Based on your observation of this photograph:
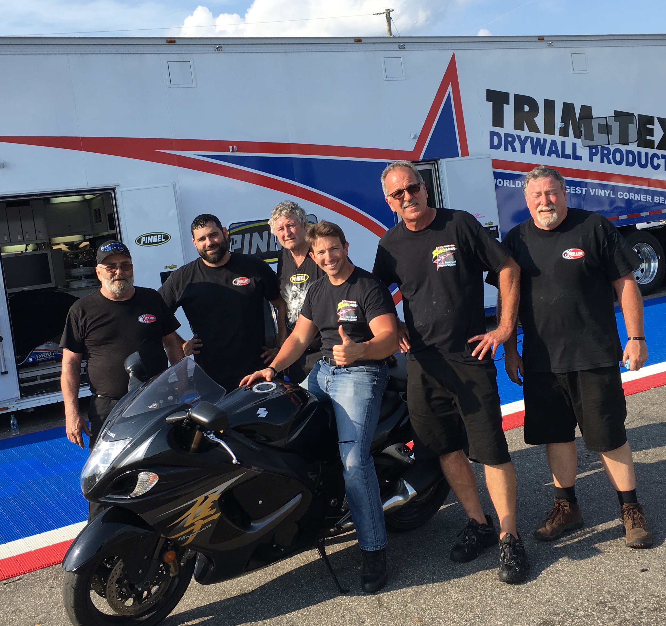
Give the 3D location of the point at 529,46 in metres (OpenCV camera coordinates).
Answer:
(2.64, -3.59, 8.88)

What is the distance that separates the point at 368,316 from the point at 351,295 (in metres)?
0.14

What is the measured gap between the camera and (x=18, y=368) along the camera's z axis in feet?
24.2

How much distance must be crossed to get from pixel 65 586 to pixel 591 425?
2.51 meters

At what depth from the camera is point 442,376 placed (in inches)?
129

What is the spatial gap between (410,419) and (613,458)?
104cm

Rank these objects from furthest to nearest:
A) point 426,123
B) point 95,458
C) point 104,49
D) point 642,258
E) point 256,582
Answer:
point 642,258 > point 426,123 > point 104,49 > point 256,582 > point 95,458

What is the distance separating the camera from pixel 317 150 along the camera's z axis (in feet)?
25.2

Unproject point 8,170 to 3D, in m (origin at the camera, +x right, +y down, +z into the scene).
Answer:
(-3.16, -1.39, 6.43)

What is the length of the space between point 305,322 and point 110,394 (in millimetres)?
1164

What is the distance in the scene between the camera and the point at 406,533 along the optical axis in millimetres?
3666

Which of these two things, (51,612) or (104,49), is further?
(104,49)

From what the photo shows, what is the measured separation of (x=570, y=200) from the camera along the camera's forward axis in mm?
9188

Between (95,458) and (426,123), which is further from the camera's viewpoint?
(426,123)

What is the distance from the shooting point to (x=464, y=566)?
3.23 m

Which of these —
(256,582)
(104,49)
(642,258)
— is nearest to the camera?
(256,582)

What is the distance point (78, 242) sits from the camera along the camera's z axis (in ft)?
30.2

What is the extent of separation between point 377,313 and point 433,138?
5.70 m

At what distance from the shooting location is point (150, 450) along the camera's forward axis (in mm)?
2609

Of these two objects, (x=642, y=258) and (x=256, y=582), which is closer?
(x=256, y=582)

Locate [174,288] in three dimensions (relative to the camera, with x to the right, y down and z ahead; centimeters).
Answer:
(-103, -16, 429)

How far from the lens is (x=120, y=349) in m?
3.71

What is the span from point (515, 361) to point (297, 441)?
4.07 feet
